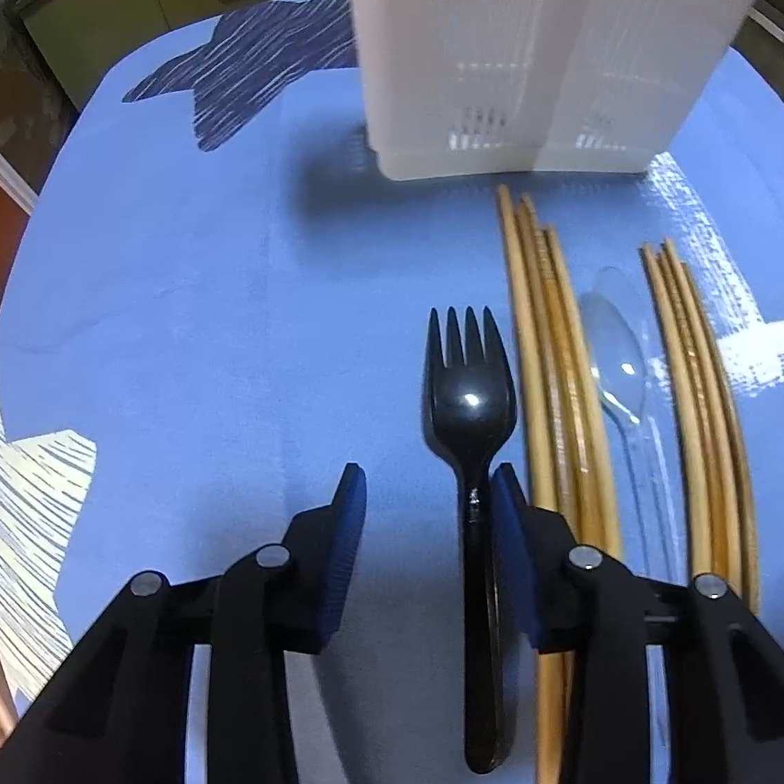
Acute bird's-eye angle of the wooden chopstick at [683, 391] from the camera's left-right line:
87 degrees
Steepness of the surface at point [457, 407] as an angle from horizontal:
4 degrees
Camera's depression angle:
75 degrees
